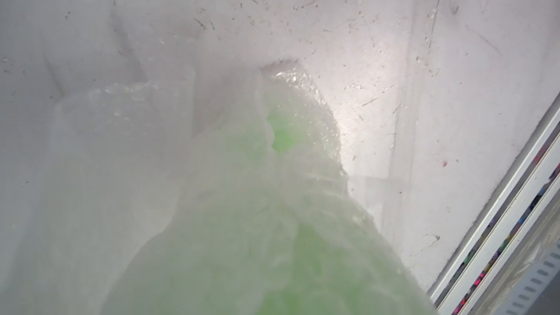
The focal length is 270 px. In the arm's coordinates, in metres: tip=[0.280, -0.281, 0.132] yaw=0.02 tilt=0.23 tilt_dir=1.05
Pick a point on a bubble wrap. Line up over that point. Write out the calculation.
Bubble wrap: at (135, 153)
Spot straight below the gripper: (264, 158)
Error right in the picture ≈ -0.091 m
Error up in the picture ≈ 0.010 m
Picture right, in the arm's axes = (cos(yaw), sin(yaw)) = (cos(0.02), sin(0.02)) = (1.000, 0.020)
Picture up, in the arm's axes = (-sin(yaw), cos(yaw)) = (-0.020, 1.000)
Move = error right × picture right + error up × picture up = -0.091 × (1.000, 0.020) + 0.010 × (-0.020, 1.000) = (-0.091, 0.008) m
New position = tip + move = (0.280, -0.281) + (-0.091, 0.008) = (0.189, -0.273) m
Length of the move = √((-0.091)² + 0.008²) = 0.091 m
Already lined up (within 0.02 m)? 0.091 ≥ 0.02, so no
